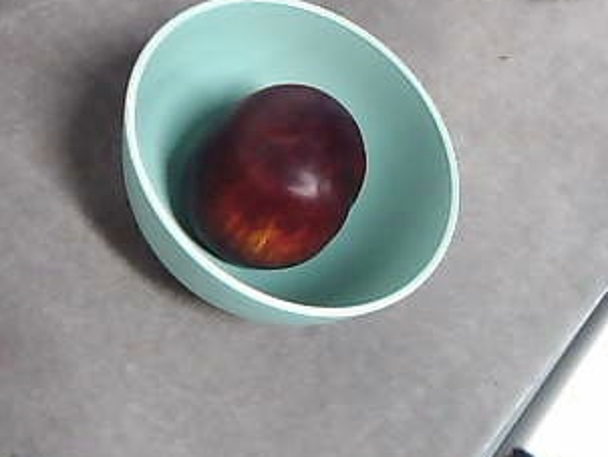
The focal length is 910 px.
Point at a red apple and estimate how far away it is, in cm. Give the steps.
Location: (280, 170)
Edge pixels: (220, 128), (338, 232)
Apparent size = √((338 − 220)² + (232 − 128)²) = 157 px
True size ≈ 5.3 cm
Distance from the camera = focal length × true size / apparent size = 910 × 5.3 / 157 = 30.7 cm
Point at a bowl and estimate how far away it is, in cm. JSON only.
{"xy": [222, 49], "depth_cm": 33.5}
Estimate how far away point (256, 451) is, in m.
0.32
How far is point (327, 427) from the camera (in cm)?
33.0
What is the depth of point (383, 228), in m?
0.34
